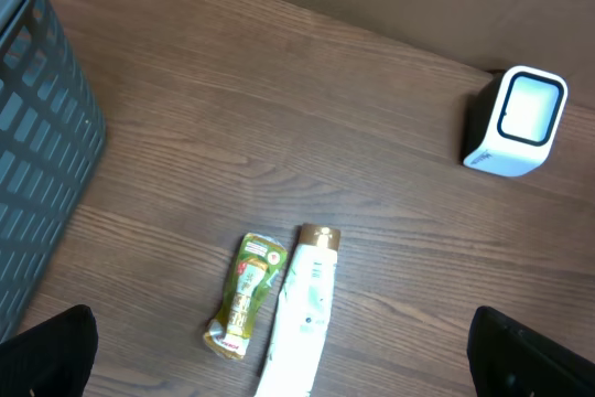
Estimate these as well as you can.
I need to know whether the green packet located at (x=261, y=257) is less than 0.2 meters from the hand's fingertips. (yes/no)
no
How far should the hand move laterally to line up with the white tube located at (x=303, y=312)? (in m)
right by 0.030 meters
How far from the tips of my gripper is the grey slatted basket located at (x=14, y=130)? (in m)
0.259 meters
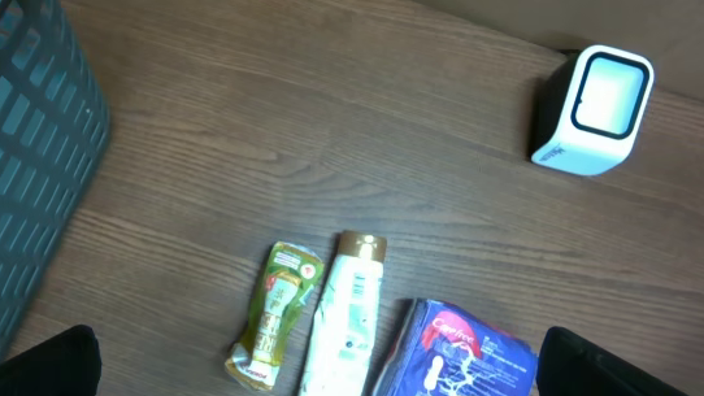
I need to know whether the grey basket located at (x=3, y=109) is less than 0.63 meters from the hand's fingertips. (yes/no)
yes
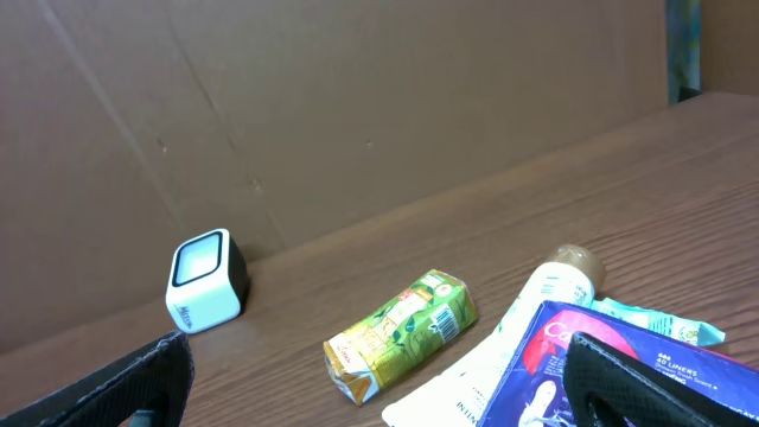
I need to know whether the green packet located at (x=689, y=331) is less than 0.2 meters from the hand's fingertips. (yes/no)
no
